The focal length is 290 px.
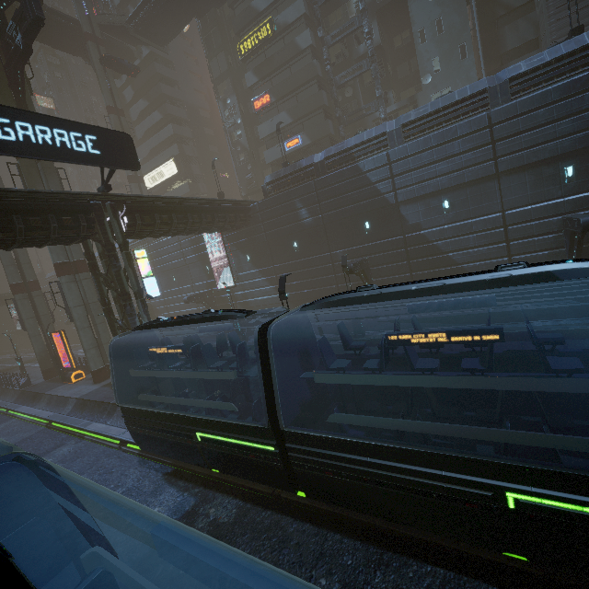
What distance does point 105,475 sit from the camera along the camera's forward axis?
1321cm

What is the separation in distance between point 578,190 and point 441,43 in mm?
21053

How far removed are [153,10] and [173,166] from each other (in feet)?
58.9

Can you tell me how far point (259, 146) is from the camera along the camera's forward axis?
3988 centimetres

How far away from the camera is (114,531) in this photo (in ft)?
32.4

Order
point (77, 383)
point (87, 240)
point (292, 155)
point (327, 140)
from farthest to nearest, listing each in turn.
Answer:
point (292, 155) > point (327, 140) > point (77, 383) > point (87, 240)

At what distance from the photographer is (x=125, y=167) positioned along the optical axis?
15.7 metres

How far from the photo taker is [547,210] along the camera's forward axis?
673 inches

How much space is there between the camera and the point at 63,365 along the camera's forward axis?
27594mm

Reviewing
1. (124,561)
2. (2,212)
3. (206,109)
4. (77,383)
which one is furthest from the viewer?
(206,109)

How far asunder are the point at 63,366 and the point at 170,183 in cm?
3427

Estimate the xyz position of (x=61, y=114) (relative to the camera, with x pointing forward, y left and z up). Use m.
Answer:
(59.62, 47.23, 36.43)

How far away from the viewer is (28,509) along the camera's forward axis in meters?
4.01

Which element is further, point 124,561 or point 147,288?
point 147,288

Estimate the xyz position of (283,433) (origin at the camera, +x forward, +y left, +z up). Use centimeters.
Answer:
(760, 27, -360)

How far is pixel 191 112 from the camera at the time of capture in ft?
162

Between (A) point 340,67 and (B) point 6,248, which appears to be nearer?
(B) point 6,248

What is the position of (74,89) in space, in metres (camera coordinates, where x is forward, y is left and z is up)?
(60.44, 45.23, 42.02)

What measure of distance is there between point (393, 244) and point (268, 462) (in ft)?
59.0

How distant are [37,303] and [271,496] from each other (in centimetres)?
3308

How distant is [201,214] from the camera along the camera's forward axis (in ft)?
74.4

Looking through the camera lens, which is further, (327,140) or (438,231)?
(327,140)

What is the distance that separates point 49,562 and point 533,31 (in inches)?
1624
